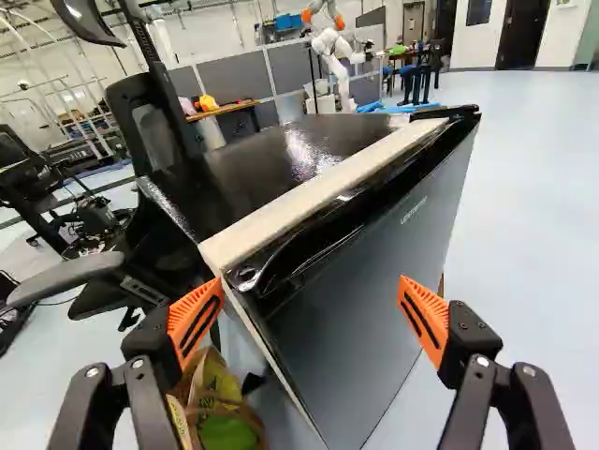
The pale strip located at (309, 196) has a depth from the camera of 8.7 inches.
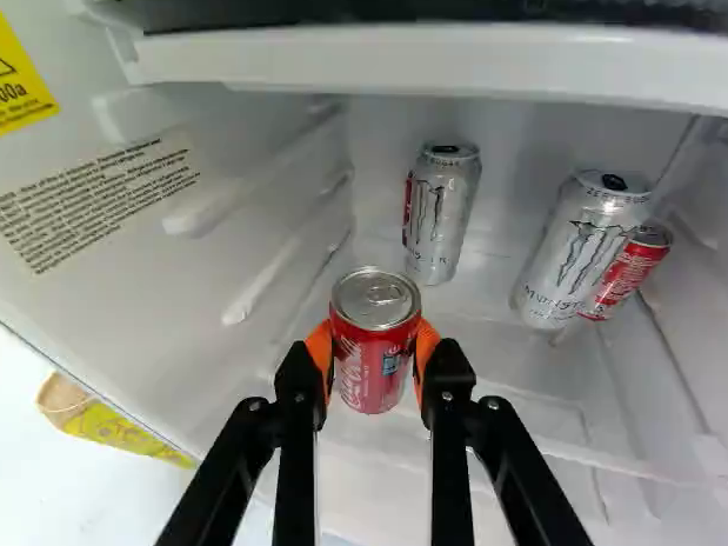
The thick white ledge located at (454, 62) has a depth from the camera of 3.6 inches.
